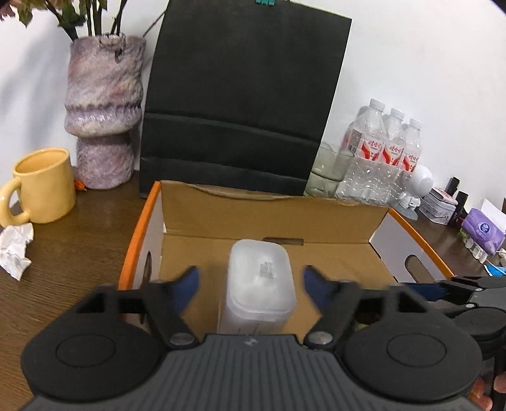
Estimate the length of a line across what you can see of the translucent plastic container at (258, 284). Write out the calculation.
Real size ≈ 4.4 cm
Edges: (226, 285), (295, 293)
Size in pixels = √((295 - 226)² + (293 - 285)²) = 69 px
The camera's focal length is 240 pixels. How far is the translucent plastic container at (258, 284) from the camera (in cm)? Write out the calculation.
Depth = focal length × real size / size in pixels = 240 × 4.4 / 69 = 15.3 cm
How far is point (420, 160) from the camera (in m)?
0.514
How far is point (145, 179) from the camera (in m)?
0.327
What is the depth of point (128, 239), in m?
0.260
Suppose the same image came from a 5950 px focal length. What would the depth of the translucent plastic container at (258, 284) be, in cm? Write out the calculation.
Depth = focal length × real size / size in pixels = 5950 × 4.4 / 69 = 379.4 cm
